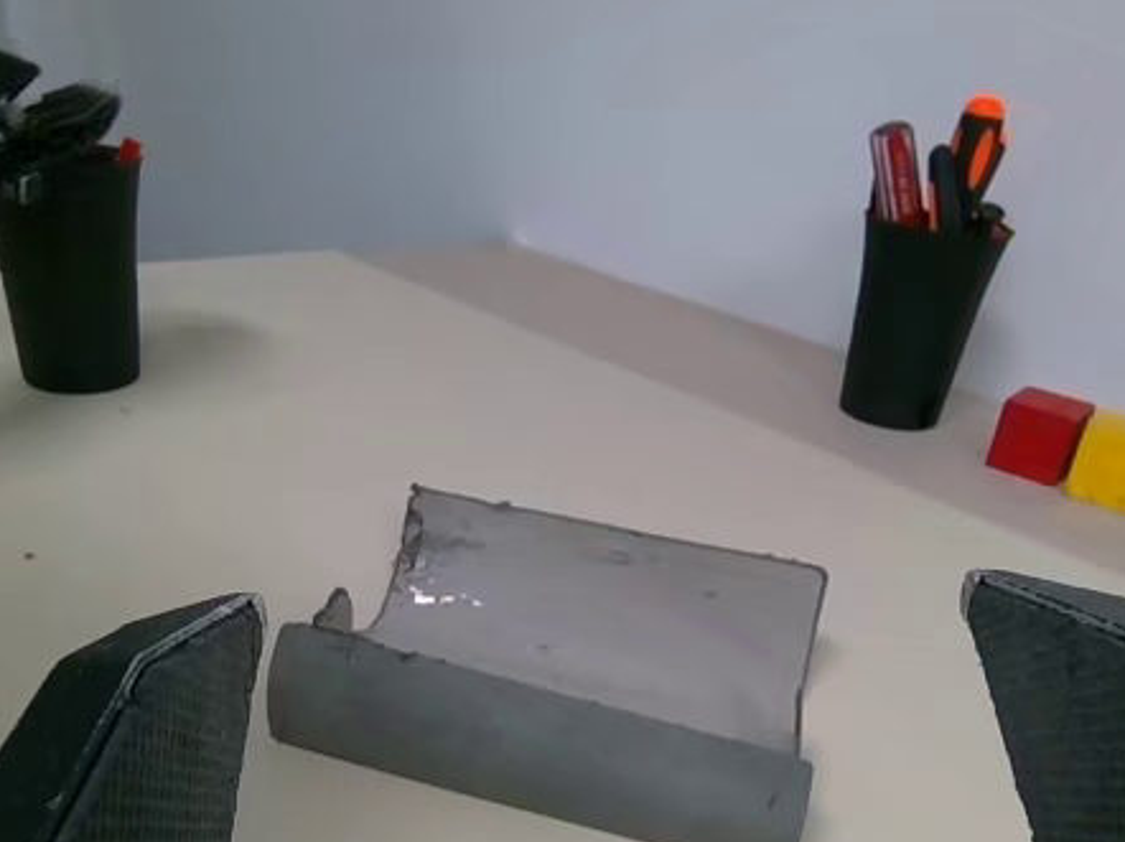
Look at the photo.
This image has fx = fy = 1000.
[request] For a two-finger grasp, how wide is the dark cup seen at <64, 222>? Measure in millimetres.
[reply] about 62mm
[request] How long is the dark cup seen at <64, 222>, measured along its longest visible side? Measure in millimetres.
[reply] about 117mm
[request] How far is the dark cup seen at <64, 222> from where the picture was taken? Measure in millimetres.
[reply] about 464mm
